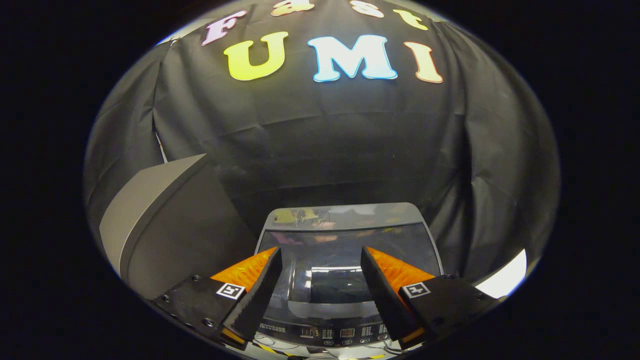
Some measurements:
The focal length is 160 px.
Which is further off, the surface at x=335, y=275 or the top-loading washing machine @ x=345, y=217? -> top-loading washing machine @ x=345, y=217
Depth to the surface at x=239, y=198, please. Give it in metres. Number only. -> 0.840
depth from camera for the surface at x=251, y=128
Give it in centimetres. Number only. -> 66.8
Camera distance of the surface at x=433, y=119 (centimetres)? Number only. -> 61.8
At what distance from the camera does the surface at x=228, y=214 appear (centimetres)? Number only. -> 30.0
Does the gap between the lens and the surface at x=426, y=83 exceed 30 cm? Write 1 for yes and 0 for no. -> 1
